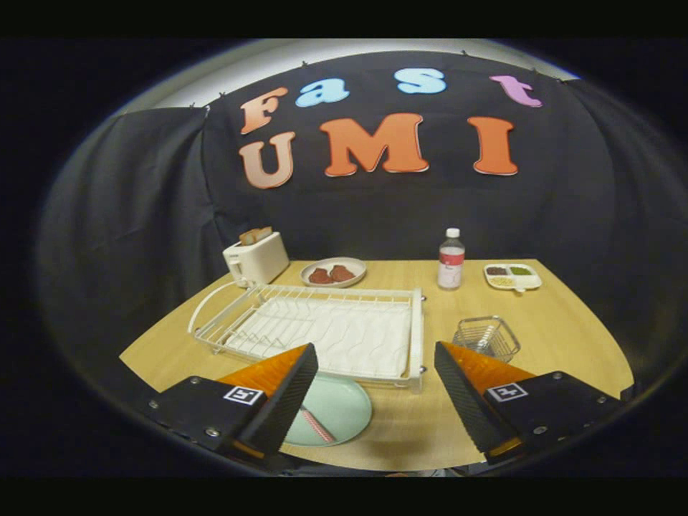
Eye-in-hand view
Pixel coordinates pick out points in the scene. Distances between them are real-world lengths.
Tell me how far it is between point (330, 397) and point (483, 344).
Around 259 millimetres.
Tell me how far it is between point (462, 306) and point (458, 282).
Around 79 millimetres.
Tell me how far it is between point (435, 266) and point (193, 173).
Around 1091 millimetres.
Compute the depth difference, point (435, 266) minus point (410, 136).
106 millimetres.
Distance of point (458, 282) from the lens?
Roughly 524 millimetres from the viewpoint.
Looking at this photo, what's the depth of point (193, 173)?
The camera is 834 millimetres from point (193, 173).
